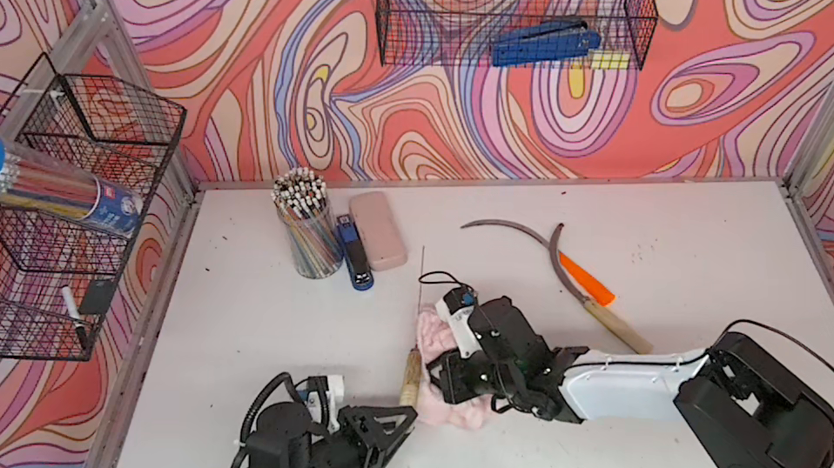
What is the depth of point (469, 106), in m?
1.142
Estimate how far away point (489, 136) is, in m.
1.191
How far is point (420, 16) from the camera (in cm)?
102.0
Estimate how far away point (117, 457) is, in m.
0.901
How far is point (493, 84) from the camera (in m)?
1.117
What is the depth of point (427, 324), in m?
0.936
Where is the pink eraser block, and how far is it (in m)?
(380, 228), 1.124 m
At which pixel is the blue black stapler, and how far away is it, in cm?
(353, 248), 107.9 cm
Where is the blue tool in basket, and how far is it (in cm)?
(574, 39), 87.4 cm
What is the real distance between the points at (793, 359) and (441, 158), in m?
0.802
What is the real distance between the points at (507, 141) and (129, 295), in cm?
71.1
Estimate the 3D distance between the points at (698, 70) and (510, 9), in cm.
34.7
